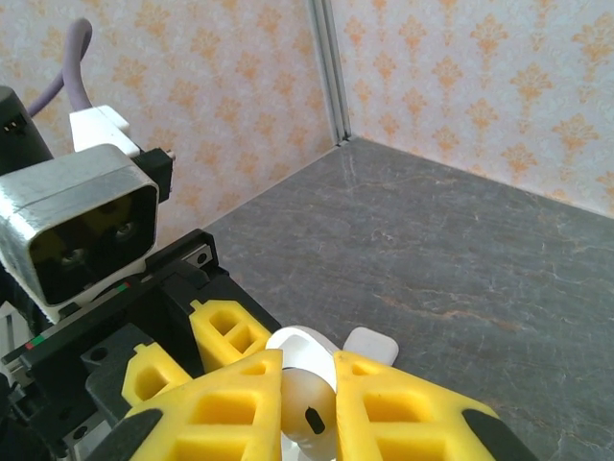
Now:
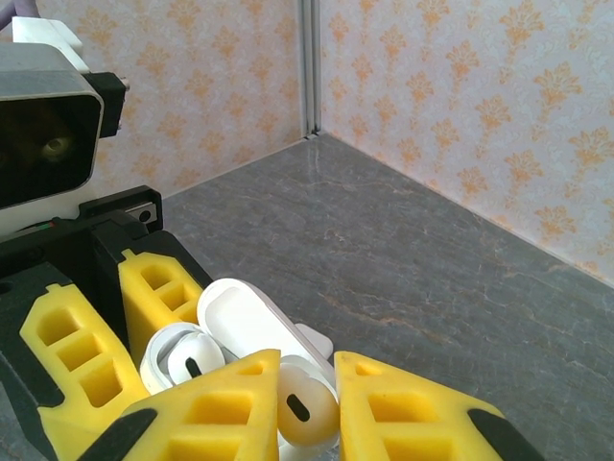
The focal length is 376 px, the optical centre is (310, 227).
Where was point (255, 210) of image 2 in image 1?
[298, 222]
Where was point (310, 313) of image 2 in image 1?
[369, 316]
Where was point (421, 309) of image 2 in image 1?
[486, 298]
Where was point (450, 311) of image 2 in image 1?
[518, 296]
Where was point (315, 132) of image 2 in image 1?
[346, 138]
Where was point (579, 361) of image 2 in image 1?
out of view
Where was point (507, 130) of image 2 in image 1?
[550, 97]
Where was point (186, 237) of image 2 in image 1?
[235, 257]
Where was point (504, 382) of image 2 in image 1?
[595, 366]
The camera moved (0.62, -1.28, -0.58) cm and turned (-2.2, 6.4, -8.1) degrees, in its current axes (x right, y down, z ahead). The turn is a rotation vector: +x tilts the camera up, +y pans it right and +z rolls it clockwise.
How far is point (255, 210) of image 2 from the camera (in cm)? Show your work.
Match in image 1: (298, 222)
Lens distortion: small
With the camera's turn undone = (298, 222) rotated by (2.2, -6.4, 8.1) degrees = (258, 203)
Parallax in y = 203 − 210 = -7 px, too small to triangulate
Depth by eye ≈ 66.7 cm
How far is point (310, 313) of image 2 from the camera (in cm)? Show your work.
Match in image 1: (369, 316)
Lens distortion: small
With the camera's turn undone = (369, 316) rotated by (2.2, -6.4, 8.1) degrees = (315, 304)
Parallax in y = 304 − 313 = -9 px, too small to triangulate
Depth by eye ≈ 49.6 cm
